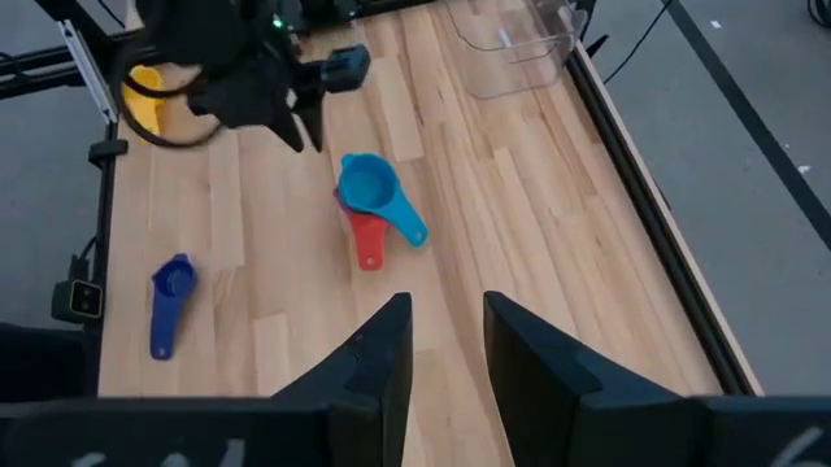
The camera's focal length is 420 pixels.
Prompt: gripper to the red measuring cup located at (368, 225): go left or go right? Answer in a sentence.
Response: To bring the tool in line with the red measuring cup located at (368, 225), nudge it left.

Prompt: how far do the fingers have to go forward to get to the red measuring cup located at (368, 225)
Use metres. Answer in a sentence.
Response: The gripper's remaining advance to be level with the red measuring cup located at (368, 225) is 0.388 meters.

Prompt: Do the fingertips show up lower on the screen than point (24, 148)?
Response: Yes.

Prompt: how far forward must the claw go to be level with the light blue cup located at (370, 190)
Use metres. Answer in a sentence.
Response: Depth-wise, along the approach, the light blue cup located at (370, 190) lies in front of the fingers by 0.415 meters.

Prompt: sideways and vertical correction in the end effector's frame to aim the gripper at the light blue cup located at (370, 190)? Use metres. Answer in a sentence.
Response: To line the gripper up with the light blue cup located at (370, 190) in its own frame, it should move 0.063 meters to the left and 0.075 meters down.

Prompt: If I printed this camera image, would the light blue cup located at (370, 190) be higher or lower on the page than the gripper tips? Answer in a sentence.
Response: In the camera image, the light blue cup located at (370, 190) appears higher than the gripper tips.

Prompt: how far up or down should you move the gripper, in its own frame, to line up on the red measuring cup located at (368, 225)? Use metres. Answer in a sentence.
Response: The up/down offset of the red measuring cup located at (368, 225) from the tool axis, in the tool frame, is 0.111 meters down.

